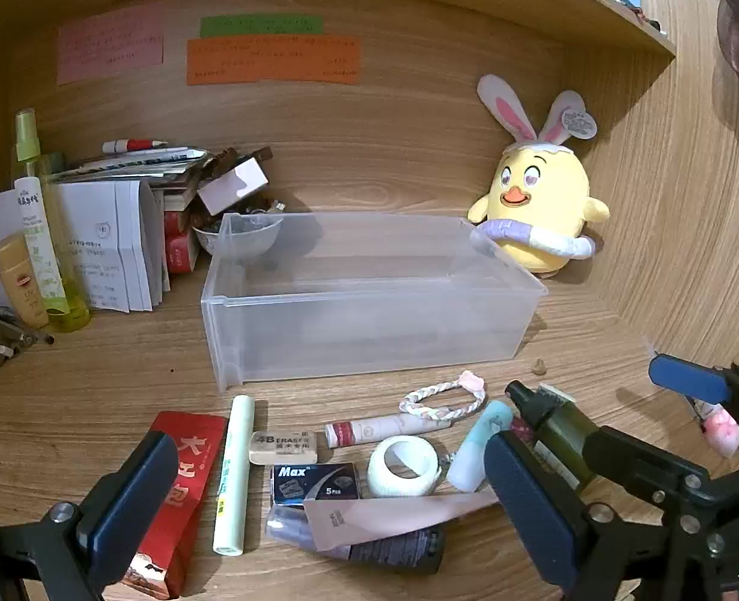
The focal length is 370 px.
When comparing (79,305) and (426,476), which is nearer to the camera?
(426,476)

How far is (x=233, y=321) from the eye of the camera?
220mm

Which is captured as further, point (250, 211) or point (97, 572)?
point (250, 211)

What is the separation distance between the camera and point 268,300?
0.719 feet

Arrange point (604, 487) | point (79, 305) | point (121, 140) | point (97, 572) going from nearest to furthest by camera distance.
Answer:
point (97, 572)
point (604, 487)
point (79, 305)
point (121, 140)

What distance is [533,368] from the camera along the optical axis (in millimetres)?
306

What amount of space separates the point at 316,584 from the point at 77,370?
10.06 inches

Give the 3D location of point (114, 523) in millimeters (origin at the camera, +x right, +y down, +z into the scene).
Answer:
(-55, 49, 56)

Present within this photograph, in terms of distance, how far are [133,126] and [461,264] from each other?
431 mm

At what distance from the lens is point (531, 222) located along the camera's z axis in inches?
16.27

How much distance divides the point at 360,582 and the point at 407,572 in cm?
2.5

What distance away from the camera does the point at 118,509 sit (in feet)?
0.193

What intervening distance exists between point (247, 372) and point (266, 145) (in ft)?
0.990

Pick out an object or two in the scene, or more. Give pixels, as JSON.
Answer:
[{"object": "red packet", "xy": [176, 500]}]

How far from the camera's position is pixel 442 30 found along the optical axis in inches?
15.34

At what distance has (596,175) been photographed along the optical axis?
0.430 metres

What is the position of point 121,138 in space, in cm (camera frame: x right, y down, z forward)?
(-29.9, -21.0, 35.0)

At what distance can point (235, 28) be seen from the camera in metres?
0.329
